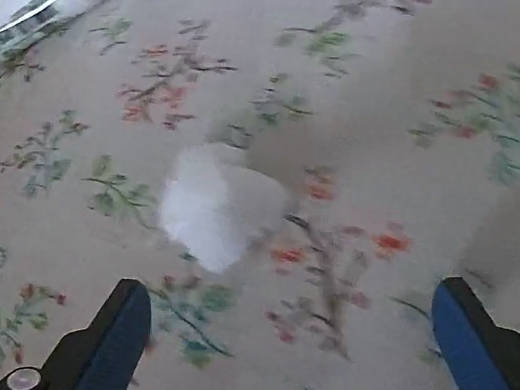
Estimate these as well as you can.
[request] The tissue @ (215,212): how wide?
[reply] 3.7cm
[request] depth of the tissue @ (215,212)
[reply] 13.9cm
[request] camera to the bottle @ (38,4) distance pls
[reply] 20.7cm
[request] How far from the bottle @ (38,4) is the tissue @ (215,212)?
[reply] 16.2cm
